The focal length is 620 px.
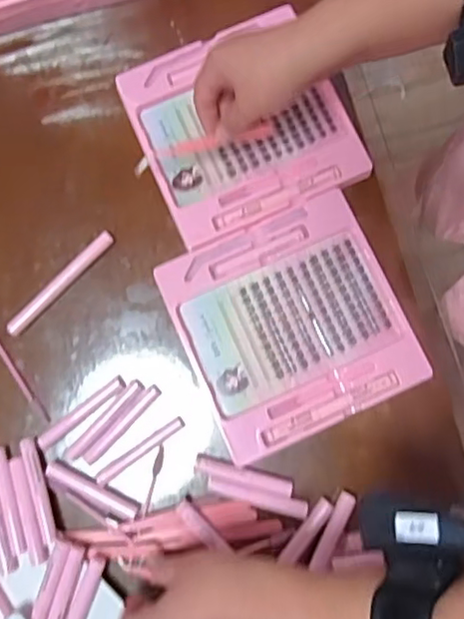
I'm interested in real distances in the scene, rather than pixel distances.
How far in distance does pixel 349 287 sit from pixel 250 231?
10.6 cm

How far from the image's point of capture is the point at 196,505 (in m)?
0.562

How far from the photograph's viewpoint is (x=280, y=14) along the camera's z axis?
1.897ft

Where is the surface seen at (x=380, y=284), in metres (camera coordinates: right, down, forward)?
(0.138, -0.029, 0.576)

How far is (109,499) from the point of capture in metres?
0.559

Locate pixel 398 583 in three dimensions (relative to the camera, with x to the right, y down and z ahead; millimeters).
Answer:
(98, 156, 392)

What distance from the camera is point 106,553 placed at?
0.557 m

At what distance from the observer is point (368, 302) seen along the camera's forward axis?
1.891 ft

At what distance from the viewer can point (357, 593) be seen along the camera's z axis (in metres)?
0.406

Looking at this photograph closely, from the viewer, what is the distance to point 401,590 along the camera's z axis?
0.385 meters

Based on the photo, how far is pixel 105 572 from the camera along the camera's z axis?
0.551 m

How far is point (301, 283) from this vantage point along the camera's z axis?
579 millimetres

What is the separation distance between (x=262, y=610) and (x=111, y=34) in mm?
561

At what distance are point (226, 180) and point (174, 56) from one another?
0.439 ft

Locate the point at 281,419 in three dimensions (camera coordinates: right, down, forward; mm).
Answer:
(44, 90, 560)

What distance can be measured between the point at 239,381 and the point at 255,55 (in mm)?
288

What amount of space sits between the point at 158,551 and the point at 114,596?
48 millimetres
